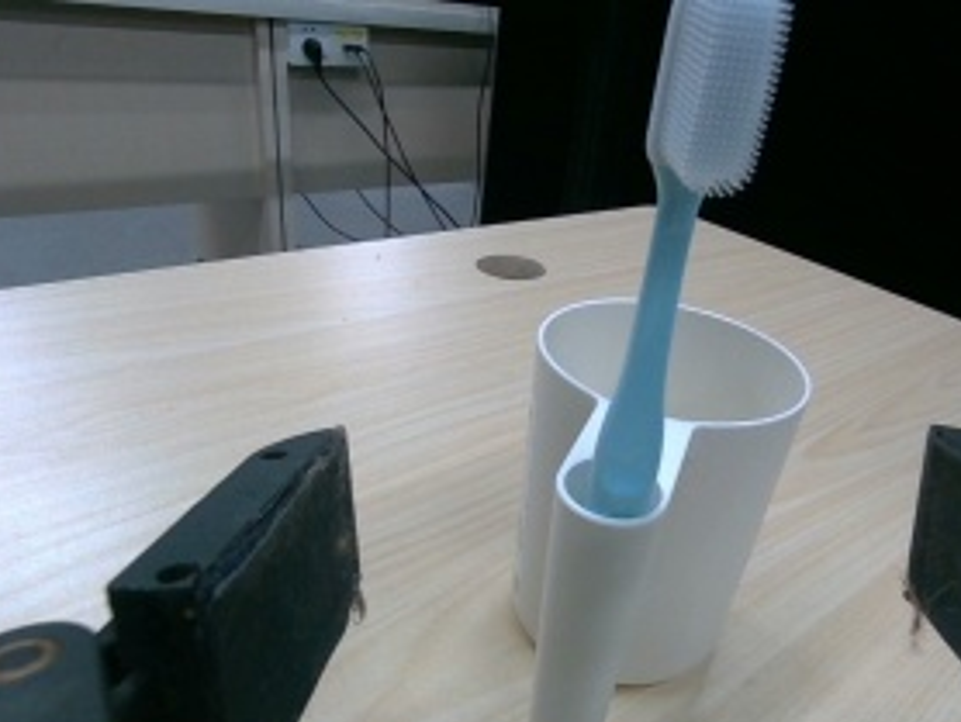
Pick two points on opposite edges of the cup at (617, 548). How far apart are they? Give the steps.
Real size ≈ 6.4 cm
Edge pixels: (521, 539), (745, 560)
Apparent size = √((745 − 521)² + (560 − 539)²) = 225 px
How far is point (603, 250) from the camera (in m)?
0.587
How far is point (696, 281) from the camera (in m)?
0.549
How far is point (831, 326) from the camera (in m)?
0.506
